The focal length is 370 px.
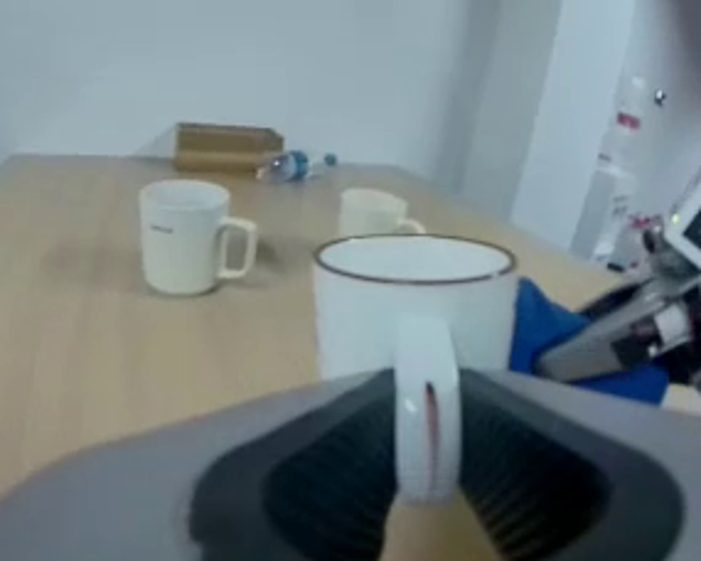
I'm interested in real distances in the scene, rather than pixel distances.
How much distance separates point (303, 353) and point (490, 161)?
1045 millimetres

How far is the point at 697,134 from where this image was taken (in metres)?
2.304

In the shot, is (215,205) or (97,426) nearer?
(97,426)

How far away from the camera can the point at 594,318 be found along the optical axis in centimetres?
25.9

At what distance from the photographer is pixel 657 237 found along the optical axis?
0.194 m

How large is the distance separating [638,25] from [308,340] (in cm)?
243.6

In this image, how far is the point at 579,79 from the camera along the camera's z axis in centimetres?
95.5

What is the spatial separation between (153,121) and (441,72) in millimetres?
822

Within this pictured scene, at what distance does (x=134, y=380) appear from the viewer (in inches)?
11.07

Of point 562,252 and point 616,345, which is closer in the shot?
point 616,345

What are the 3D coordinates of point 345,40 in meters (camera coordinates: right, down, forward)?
(-0.028, -0.610, 0.823)

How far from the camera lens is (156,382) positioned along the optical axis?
11.22 inches

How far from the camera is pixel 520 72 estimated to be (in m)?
0.955

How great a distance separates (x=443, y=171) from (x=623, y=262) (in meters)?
1.801

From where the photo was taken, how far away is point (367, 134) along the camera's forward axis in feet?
3.269

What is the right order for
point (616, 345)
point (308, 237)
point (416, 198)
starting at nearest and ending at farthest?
1. point (616, 345)
2. point (308, 237)
3. point (416, 198)

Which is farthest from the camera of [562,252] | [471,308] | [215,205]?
[562,252]

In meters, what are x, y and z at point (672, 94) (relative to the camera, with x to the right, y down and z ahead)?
(2.340, -1.249, 1.848)

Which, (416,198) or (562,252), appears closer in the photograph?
(562,252)

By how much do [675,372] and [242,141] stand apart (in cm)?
81.7

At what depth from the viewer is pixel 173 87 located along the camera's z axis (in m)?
0.726

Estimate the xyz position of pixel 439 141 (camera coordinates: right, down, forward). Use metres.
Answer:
(0.286, -0.449, 1.120)

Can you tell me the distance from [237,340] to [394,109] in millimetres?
878
